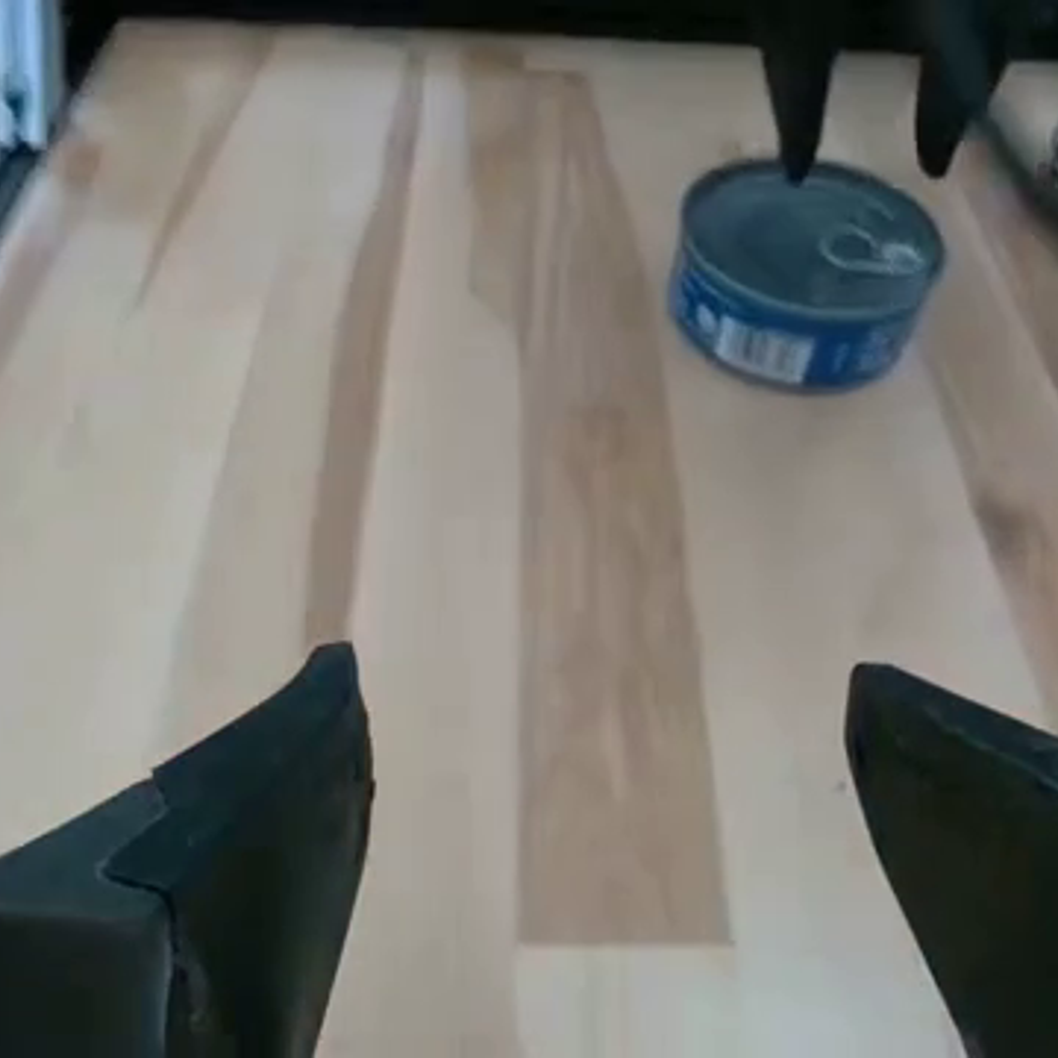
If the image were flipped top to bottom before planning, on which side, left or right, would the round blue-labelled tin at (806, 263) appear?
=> Right.
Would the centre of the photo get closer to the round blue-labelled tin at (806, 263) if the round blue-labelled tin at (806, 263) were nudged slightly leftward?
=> Yes.
